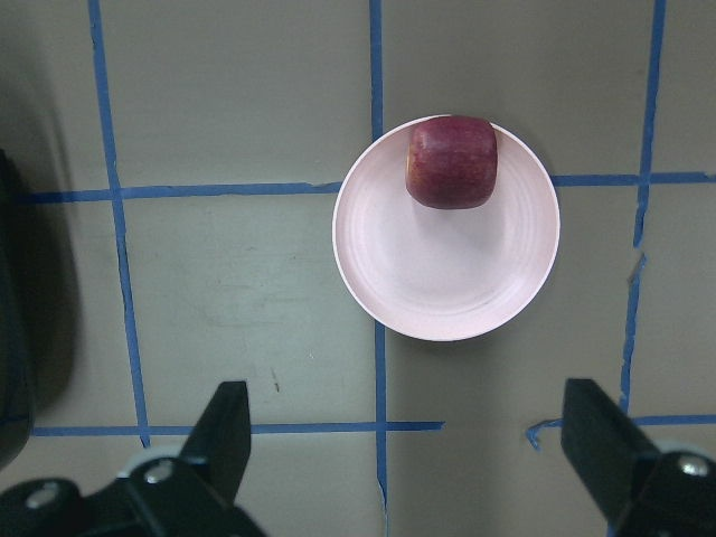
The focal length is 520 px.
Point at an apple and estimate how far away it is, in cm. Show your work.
Location: (451, 172)
Opposite edges: (451, 115), (451, 208)
Apparent size = 208 - 115 = 93 px
Actual size ≈ 7.1 cm
Depth = focal length · actual size / apparent size = 520 · 7.1 / 93 = 39.7 cm
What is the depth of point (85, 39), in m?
0.447
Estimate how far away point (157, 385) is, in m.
0.514
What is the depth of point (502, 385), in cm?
51.1
